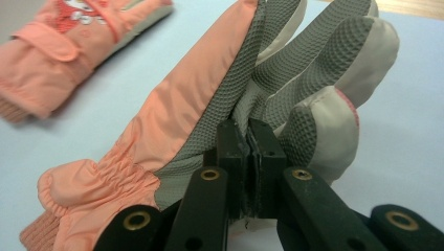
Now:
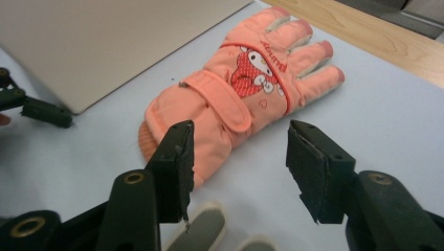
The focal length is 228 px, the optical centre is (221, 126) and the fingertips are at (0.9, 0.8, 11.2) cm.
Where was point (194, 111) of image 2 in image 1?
[17, 53]
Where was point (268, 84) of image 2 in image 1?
[86, 17]
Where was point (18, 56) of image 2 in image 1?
out of view
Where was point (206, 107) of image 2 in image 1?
[31, 48]
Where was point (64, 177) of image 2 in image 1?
out of view
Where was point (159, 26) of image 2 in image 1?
out of view
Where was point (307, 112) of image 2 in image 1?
[145, 38]
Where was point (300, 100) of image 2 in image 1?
[124, 26]
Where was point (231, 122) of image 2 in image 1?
[57, 54]
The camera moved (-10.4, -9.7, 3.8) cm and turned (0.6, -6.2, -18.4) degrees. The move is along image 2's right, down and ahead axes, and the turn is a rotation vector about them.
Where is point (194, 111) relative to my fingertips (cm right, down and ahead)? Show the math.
Match in image 1: (17, 53)
Lens distortion: small
Without the rotation = (17, 53) rotated by (-0.6, 6.2, 18.4) degrees = (87, 9)
Disparity in x = 87 - 194 = -107 px
Pixels from centre = 87 - 221 = -134 px
Depth = (focal length * move right - pixels from centre * move ahead) / disparity = (228 * (-10.4) - (-134) * 3.8) / (-107) = (-2371.2 - (-509.2)) / (-107) = -1862 / (-107) = 17.4 cm
Right of the camera = (x - centre x) * depth / focal length = (194 - 221) * 17.4 / 228 = -2.1 cm
Down from the camera = (y - centre y) * depth / focal length = (111 - 126) * 17.4 / 228 = -1.1 cm
Offset = (right, down, depth) - fingertips = (-2.1, -1.1, 17.4) - (0.9, 0.8, 11.2) = (-3.0, -1.9, 6.2) cm
Between the fingers? no
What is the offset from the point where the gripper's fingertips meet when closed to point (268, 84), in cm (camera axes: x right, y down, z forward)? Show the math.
Match in image 1: (86, 17)
Lens distortion: small
Without the rotation = (86, 17) rotated by (-0.6, 6.2, 18.4) degrees = (155, -6)
Disparity in x = 155 - 268 = -113 px
Pixels from centre = 155 - 221 = -66 px
Depth = (focal length * move right - pixels from centre * move ahead) / disparity = (228 * (-10.4) - (-66) * 3.8) / (-113) = (-2371.2 - (-250.8)) / (-113) = -2120.4 / (-113) = 18.8 cm
Right of the camera = (x - centre x) * depth / focal length = (268 - 221) * 18.8 / 228 = 3.9 cm
Down from the camera = (y - centre y) * depth / focal length = (84 - 126) * 18.8 / 228 = -3.5 cm
Offset = (right, down, depth) - fingertips = (3.9, -3.5, 18.8) - (0.9, 0.8, 11.2) = (3.0, -4.3, 7.6) cm
Between the fingers? no
